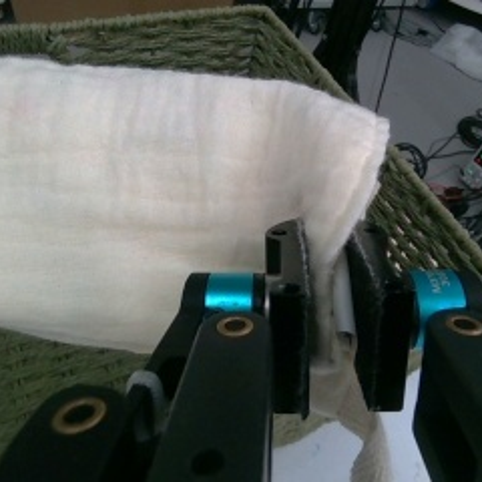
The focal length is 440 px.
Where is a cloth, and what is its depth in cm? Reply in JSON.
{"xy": [63, 185], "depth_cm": 13.1}
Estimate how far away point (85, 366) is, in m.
0.25
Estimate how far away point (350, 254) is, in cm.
9.6
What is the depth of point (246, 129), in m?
0.13
